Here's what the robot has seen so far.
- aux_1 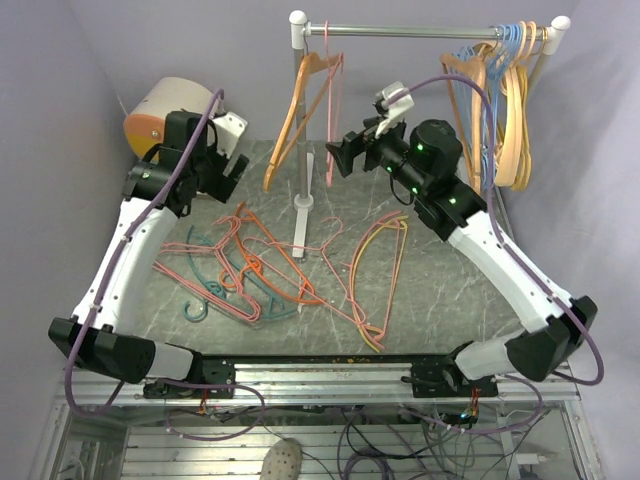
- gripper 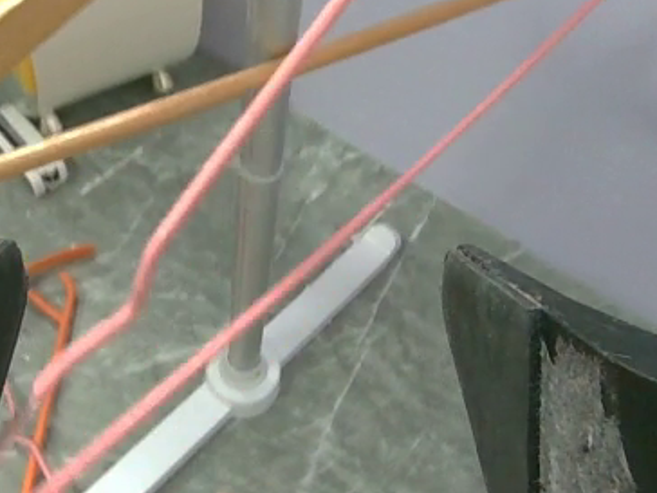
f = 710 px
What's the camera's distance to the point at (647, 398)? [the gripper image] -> About 7.6 centimeters.
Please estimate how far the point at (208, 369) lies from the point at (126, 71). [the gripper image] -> About 28.9 centimeters.
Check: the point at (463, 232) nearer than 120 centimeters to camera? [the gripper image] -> Yes.
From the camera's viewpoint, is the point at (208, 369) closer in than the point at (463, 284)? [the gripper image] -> No.
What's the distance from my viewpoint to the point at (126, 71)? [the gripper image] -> About 63.8 centimeters.
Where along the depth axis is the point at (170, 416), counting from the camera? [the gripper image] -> About 52.5 centimeters.
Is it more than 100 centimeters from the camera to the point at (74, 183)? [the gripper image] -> No.
